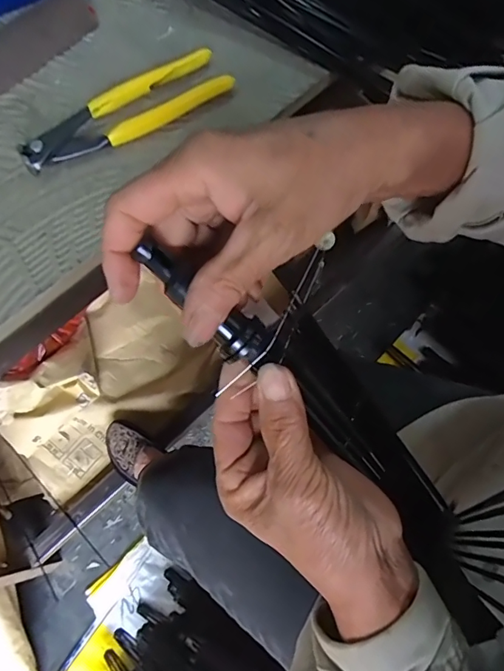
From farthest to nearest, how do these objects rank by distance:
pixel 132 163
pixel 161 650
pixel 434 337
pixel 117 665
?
pixel 434 337 > pixel 117 665 > pixel 161 650 > pixel 132 163

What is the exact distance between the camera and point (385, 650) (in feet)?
0.677

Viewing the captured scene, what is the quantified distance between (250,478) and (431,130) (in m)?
0.174

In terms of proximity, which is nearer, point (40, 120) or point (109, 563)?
point (40, 120)

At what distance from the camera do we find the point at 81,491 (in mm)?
956

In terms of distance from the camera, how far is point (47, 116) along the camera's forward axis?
1.208 ft

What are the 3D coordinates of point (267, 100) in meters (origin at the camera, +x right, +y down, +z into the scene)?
(0.012, -0.185, 0.367)

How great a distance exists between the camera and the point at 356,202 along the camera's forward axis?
0.188 meters

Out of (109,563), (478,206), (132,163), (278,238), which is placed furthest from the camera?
(109,563)

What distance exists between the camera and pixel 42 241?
1.069 feet

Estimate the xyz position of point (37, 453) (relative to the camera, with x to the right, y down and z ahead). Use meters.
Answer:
(-0.432, 0.238, 0.942)

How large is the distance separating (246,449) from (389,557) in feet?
0.269

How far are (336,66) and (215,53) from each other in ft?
0.329

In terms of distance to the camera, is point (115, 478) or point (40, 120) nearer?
point (40, 120)

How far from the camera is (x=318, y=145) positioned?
177 millimetres

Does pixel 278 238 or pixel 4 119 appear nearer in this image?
pixel 278 238

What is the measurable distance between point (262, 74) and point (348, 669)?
0.401 metres

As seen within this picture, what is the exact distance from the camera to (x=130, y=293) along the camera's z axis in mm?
206

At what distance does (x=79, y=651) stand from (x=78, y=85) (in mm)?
1018

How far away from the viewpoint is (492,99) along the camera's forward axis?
0.205m

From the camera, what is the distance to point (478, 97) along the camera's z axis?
0.668 ft

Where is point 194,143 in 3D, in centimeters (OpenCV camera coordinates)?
(-2.2, -7.2, 17.6)

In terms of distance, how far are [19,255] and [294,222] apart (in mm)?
228
